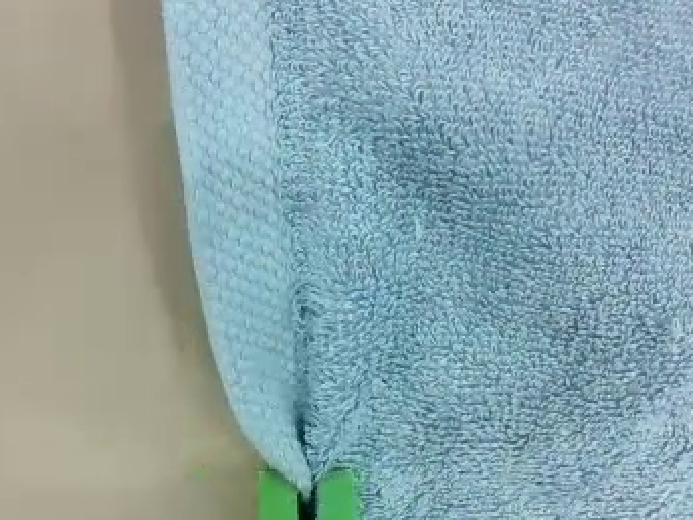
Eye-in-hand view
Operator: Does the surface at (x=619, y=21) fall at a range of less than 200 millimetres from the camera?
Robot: yes
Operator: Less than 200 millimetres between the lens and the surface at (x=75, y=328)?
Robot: yes
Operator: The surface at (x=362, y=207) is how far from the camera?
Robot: 134 millimetres
